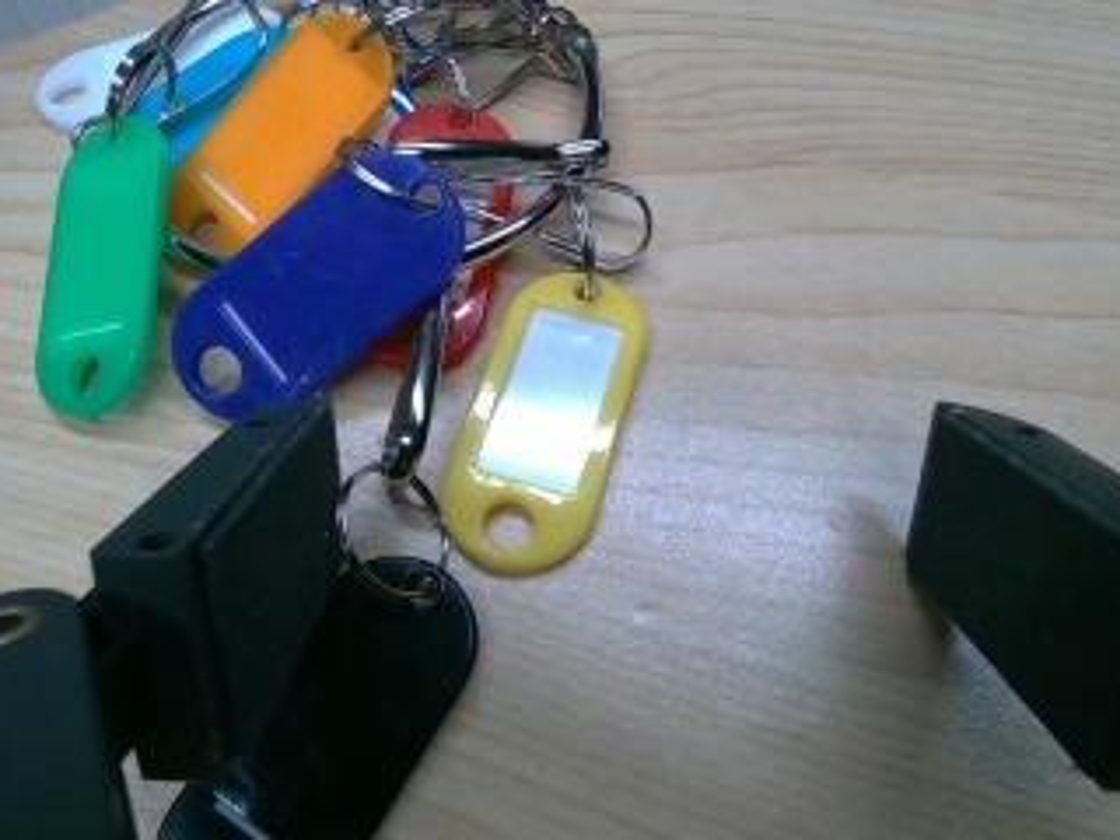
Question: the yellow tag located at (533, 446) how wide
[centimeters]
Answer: about 2.0 centimeters

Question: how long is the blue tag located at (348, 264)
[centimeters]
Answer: about 4.7 centimeters

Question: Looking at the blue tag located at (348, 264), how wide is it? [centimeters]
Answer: about 2.2 centimeters

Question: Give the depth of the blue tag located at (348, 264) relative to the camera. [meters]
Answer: about 0.105 meters

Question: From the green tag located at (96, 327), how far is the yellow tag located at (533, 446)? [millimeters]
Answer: about 65 millimeters

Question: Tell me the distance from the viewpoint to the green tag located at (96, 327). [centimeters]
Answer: about 10.9 centimeters

